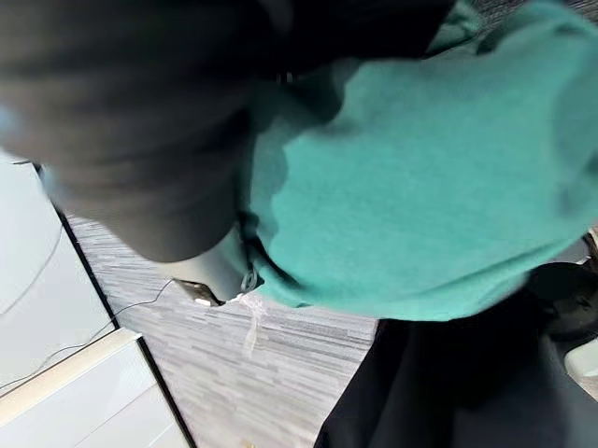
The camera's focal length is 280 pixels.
Give the depth of the dark cover at column 121, row 121 relative to the camera.
Answer:
6.6cm
How far are point column 148, row 189 and the dark cover at column 121, row 121 from each other?
Answer:
2.1cm
How far does point column 158, row 89 sit from point column 298, row 322?
Answer:
121.5cm
Can you measure point column 182, row 61 to point column 213, row 194?
Answer:
3.9cm
So which is further, point column 213, row 194 or point column 287, row 378?
Answer:
point column 287, row 378
I want to know how far point column 55, row 135 is from point column 287, row 378.
Answer:
150.3cm
